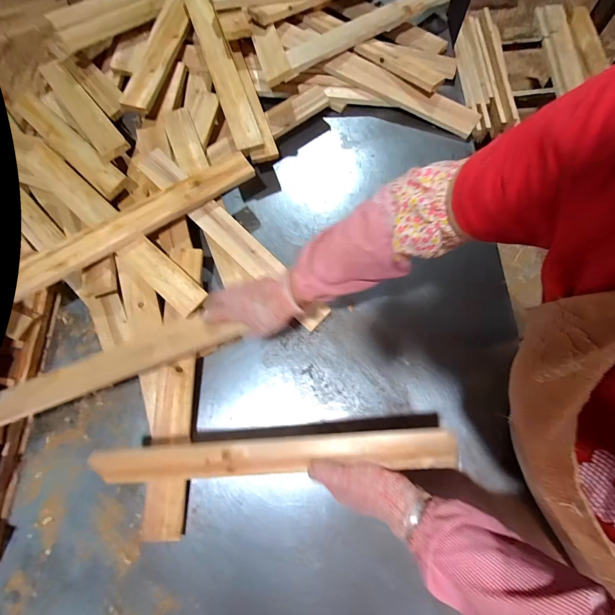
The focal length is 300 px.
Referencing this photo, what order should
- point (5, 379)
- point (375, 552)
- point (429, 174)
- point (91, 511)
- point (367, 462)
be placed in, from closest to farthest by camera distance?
point (429, 174)
point (367, 462)
point (375, 552)
point (91, 511)
point (5, 379)

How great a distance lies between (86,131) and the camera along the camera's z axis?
2.136 feet

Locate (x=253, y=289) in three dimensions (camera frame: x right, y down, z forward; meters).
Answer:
(-0.085, -0.028, 0.464)

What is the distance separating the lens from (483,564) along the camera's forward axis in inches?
11.40

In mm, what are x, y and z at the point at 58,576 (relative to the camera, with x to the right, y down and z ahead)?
(-394, 426, 468)

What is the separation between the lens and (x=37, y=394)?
47.9 cm

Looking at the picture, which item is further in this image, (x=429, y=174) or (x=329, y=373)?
(x=329, y=373)

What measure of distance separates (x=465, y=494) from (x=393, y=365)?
0.23 meters

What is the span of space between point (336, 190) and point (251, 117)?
23.7 centimetres

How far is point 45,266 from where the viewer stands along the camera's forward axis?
0.52 metres

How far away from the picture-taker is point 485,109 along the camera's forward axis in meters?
0.90

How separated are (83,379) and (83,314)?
7.21 inches

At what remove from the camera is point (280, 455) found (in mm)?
394

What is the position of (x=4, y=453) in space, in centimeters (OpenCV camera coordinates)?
(-54.0, 26.0, 52.7)

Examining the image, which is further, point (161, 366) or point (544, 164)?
point (161, 366)

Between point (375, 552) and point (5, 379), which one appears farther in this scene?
point (5, 379)

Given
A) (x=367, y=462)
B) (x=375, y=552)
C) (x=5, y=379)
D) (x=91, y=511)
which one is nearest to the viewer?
(x=367, y=462)

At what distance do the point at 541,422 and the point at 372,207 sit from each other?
10.58 inches

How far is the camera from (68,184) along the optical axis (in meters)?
0.59

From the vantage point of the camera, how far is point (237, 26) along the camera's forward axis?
67.2 centimetres

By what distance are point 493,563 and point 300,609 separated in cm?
31.6

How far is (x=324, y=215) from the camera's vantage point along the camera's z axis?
2.151 ft

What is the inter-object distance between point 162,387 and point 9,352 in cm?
33.5
